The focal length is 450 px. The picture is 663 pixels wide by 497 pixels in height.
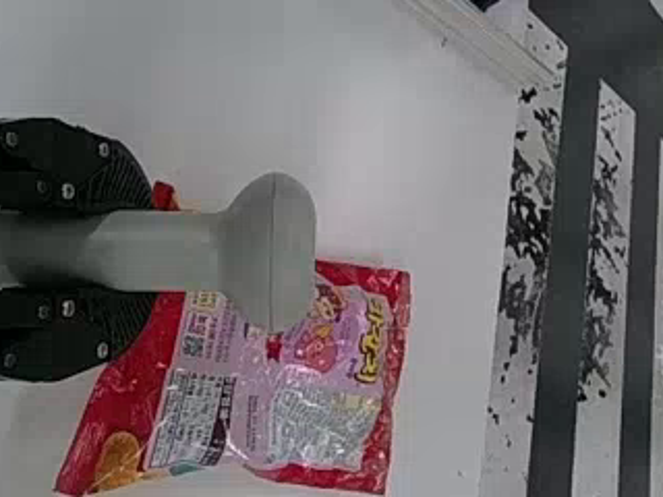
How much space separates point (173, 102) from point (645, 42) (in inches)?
134.23

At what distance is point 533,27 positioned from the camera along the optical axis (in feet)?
6.854

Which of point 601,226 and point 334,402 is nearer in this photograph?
point 334,402

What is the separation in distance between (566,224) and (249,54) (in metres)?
2.093

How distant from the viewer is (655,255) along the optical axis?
2.654m

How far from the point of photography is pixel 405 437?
41.9 cm

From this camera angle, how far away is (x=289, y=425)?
297mm

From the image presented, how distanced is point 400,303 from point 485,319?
0.523ft

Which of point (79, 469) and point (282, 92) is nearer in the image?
point (79, 469)

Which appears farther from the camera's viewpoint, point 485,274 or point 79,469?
point 485,274

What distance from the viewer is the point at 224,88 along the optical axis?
340mm

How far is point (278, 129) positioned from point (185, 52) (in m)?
0.090

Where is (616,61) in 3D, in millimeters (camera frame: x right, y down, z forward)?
(1564, -1036, 2578)

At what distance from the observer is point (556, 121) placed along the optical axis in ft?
7.012

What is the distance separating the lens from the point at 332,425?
0.322m

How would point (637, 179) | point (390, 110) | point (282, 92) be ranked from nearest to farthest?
point (282, 92)
point (390, 110)
point (637, 179)

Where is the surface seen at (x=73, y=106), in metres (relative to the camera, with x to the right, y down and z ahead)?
(-0.165, -0.091, 0.275)

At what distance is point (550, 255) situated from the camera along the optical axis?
2011 mm

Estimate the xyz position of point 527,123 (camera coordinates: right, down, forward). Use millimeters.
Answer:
(838, -540, 1993)

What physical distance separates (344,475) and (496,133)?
41.2 centimetres

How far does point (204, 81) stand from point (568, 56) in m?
2.431

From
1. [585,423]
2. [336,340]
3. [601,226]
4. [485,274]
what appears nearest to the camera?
[336,340]

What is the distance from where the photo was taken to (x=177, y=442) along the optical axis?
246 mm
